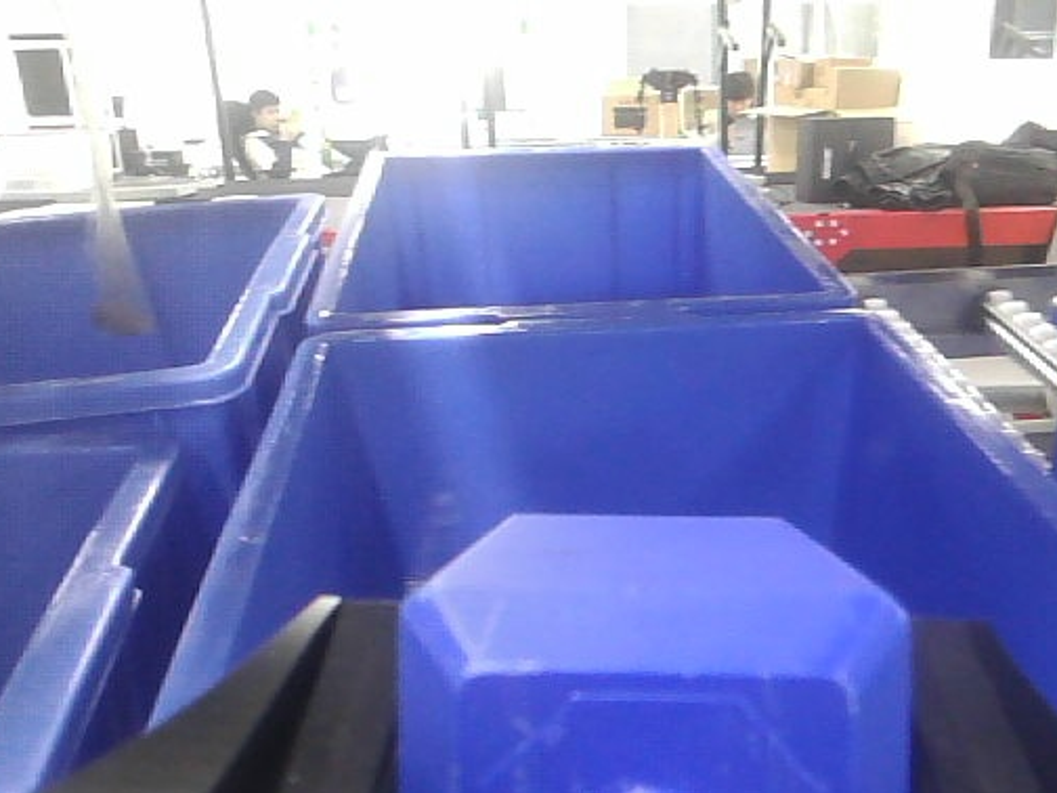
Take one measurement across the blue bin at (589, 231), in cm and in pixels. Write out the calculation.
Real span: about 34.4 cm
Edges: (335, 243), (787, 223)
Apparent span = sqrt((787 - 335)^2 + (243 - 223)^2) = 452 px
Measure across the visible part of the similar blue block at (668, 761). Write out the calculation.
Real span: about 4.2 cm
Edges: (402, 758), (907, 764)
Apparent span = sqrt((907 - 402)^2 + (764 - 758)^2) = 505 px
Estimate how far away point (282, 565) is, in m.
0.409
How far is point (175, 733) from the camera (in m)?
0.084
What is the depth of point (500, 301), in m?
1.090
